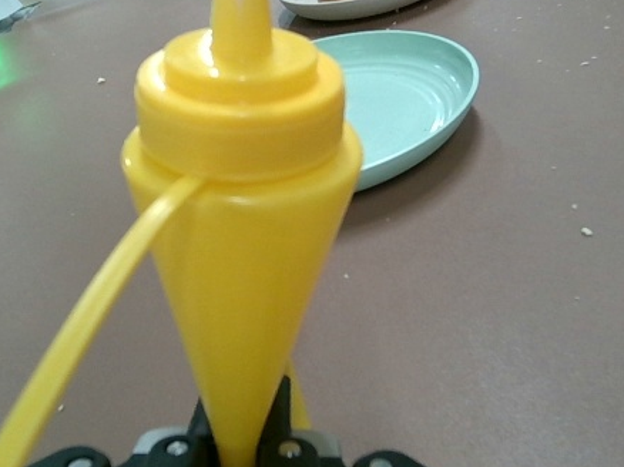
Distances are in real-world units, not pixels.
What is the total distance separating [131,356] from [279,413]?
0.142 meters

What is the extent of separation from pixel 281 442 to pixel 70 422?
0.484ft

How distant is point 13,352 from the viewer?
0.895 feet

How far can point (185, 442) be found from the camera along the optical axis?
4.76 inches

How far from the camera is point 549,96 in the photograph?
0.338 m

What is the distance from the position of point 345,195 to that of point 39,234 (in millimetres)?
325

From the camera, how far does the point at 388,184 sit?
1.006 ft

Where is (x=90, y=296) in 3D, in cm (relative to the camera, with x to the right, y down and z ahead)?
(-3.4, 1.0, 8.3)

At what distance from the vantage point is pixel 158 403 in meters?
0.228

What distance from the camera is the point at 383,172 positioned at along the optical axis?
0.936 ft

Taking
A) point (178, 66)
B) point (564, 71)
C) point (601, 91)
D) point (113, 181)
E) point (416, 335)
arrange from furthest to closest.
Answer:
1. point (113, 181)
2. point (564, 71)
3. point (601, 91)
4. point (416, 335)
5. point (178, 66)

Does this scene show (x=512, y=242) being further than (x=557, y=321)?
Yes

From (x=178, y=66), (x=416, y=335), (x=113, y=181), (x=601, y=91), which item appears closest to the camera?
(x=178, y=66)

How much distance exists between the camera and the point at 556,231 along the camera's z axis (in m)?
0.251

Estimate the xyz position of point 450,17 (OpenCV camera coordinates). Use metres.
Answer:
(0.119, -0.186, 0.470)

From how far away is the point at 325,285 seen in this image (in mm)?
259

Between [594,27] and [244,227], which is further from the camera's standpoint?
[594,27]

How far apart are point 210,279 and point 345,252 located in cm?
18.5

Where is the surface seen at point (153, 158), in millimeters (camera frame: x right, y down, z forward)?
(-25, -12, 83)

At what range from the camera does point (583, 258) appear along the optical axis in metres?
0.235

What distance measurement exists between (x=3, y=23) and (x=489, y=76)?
908 millimetres

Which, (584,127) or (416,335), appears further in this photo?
(584,127)

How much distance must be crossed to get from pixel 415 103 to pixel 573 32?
141 mm
